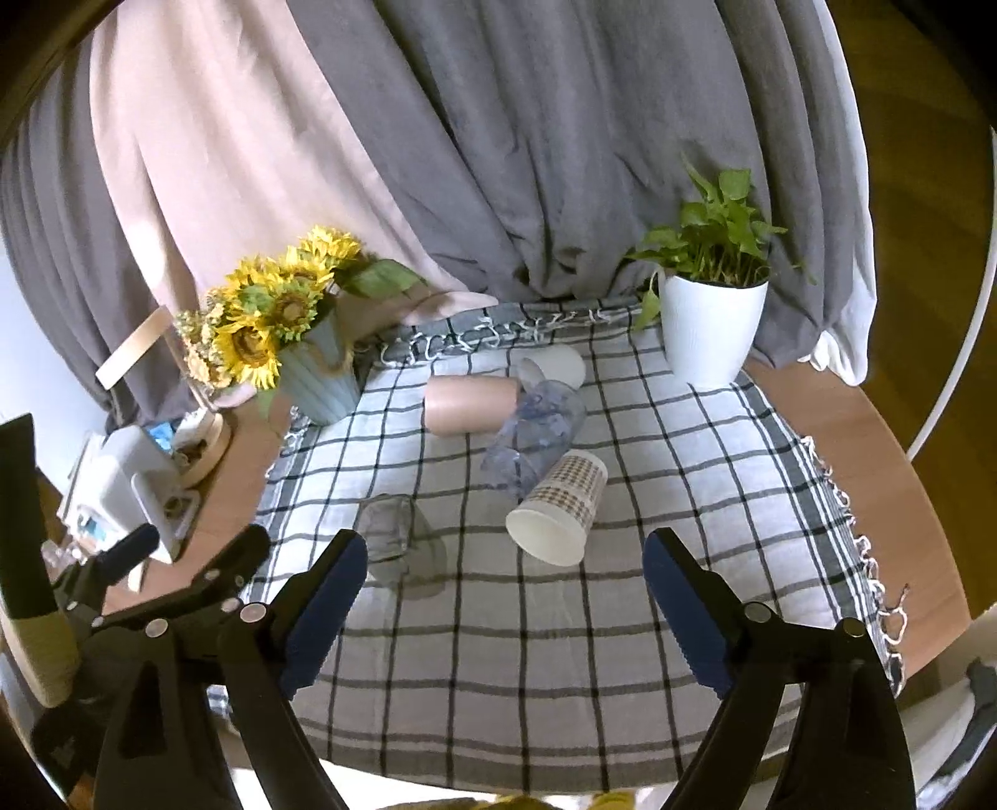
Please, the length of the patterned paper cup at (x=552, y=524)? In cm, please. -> That's around 10.5 centimeters.
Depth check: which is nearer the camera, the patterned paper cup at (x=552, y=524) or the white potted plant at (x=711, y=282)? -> The patterned paper cup is closer to the camera.
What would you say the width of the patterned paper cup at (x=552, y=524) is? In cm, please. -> Something like 5.9 centimeters.
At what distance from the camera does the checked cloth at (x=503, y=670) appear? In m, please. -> About 0.273 meters from the camera.
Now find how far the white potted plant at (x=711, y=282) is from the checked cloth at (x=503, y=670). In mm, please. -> That's roughly 423 millimeters.
